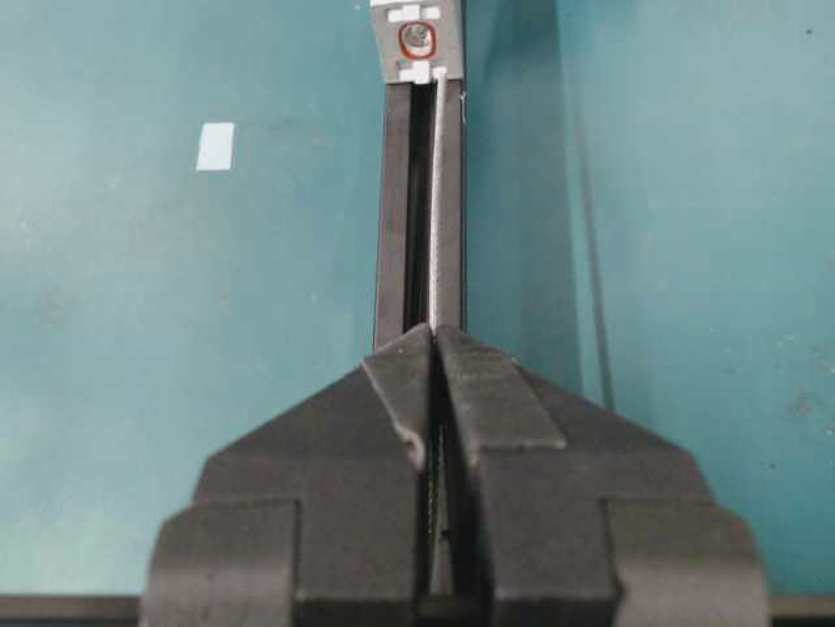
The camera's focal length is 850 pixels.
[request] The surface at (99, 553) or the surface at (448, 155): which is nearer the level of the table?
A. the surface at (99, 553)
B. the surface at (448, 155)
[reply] A
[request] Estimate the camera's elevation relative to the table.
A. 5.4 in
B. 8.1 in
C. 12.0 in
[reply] B
